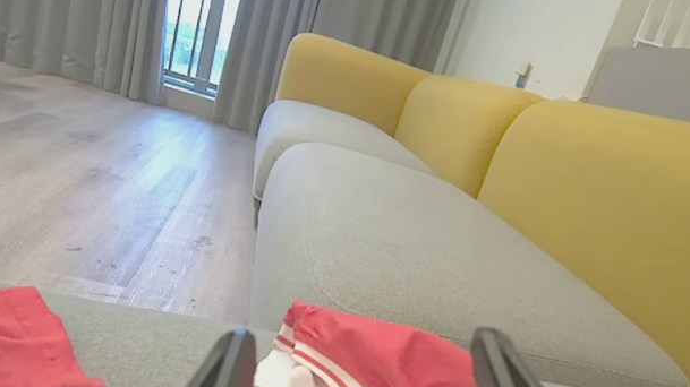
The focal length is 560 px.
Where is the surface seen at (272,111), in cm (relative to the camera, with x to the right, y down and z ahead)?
(-30.4, -33.7, 246.6)

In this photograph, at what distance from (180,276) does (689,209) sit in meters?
1.056

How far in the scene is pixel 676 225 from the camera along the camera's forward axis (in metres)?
0.889

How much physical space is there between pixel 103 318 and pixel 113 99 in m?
3.214

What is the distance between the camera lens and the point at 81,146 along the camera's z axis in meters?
2.163

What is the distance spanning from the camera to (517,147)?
5.132 feet

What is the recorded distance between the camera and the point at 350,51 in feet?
9.312

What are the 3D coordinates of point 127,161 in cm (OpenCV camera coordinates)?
(-81.4, -11.5, 215.3)

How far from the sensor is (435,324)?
0.602 meters

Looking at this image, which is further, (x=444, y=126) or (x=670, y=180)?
(x=444, y=126)

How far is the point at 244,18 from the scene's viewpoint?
3.545m

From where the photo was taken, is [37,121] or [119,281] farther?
[37,121]

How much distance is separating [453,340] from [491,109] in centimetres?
131.4

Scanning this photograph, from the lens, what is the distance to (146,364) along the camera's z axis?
308 millimetres

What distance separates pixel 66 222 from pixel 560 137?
1.239m

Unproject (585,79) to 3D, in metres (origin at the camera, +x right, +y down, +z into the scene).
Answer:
(0.796, -0.372, 1.908)

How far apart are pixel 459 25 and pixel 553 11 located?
3.939 feet

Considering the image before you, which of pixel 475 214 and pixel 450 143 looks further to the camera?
pixel 450 143

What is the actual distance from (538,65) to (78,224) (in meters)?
1.765

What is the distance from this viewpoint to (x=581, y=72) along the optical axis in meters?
1.948

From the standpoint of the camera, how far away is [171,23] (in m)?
3.649

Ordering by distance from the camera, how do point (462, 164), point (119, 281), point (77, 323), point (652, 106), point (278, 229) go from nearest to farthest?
point (77, 323) < point (278, 229) < point (119, 281) < point (652, 106) < point (462, 164)

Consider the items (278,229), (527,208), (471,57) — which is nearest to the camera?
(278,229)
